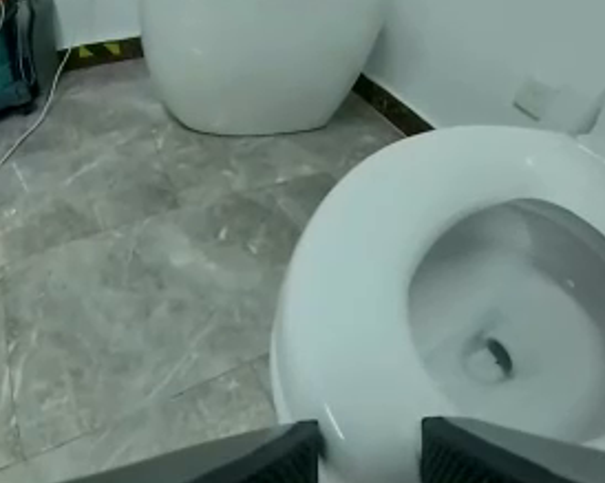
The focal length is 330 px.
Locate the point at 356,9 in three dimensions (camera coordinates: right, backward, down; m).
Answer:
(0.116, -0.737, -0.582)

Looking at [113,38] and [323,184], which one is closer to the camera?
[323,184]

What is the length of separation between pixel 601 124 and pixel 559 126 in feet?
1.379

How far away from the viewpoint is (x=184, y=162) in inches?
34.41

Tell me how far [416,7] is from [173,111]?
81.8 cm

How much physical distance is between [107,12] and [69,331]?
4.146 ft

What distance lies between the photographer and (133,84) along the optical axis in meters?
1.145

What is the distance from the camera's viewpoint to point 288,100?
898 millimetres

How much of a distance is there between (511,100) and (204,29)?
78.9 centimetres

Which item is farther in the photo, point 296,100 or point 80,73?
point 80,73

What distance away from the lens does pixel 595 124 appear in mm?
337

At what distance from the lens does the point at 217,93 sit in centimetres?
84.0

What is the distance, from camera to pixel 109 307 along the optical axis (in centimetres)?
58.7

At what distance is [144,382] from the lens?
1.665ft

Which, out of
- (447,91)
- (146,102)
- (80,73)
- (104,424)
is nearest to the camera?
(104,424)

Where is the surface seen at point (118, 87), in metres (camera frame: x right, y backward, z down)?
(-0.687, -1.129, -0.560)

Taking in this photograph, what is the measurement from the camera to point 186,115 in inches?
36.10

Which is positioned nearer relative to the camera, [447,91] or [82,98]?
[447,91]

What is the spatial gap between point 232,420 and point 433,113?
101.9 centimetres

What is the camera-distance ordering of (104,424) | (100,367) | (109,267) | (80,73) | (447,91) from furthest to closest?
(80,73), (447,91), (109,267), (100,367), (104,424)

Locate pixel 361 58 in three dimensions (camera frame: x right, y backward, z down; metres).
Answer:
(0.153, -0.880, -0.527)

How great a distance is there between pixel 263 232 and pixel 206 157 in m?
0.311

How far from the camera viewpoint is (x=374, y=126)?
1121mm
